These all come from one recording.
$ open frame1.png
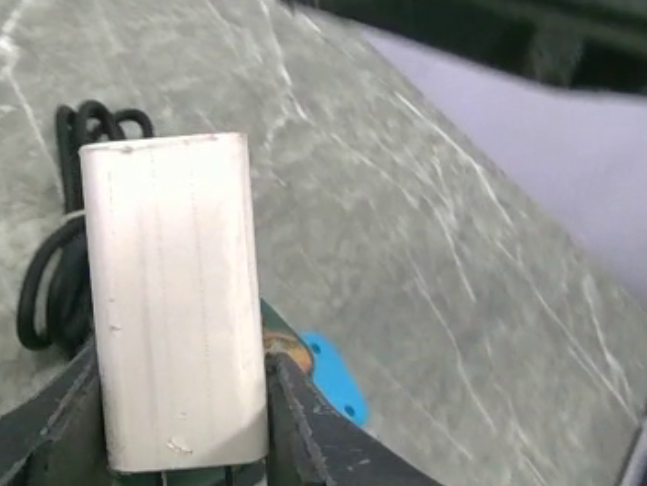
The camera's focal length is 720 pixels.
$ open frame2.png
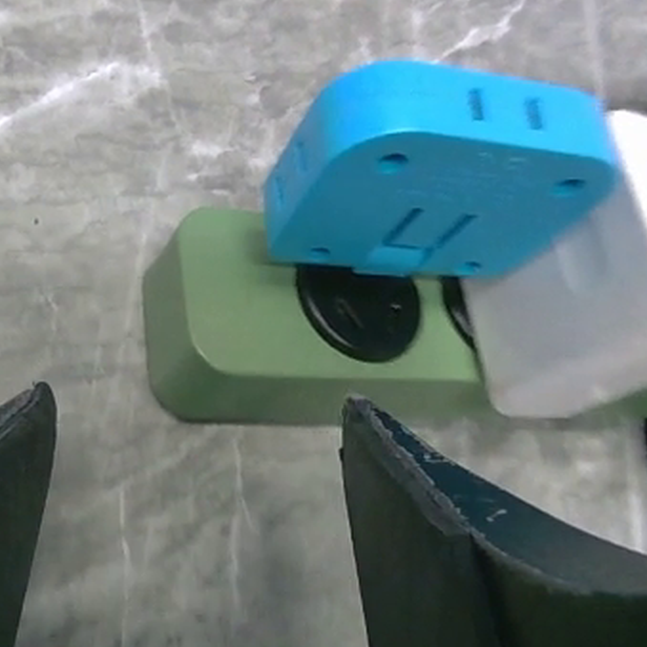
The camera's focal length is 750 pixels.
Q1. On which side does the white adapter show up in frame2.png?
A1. right

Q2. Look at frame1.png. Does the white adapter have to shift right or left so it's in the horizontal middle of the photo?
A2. right

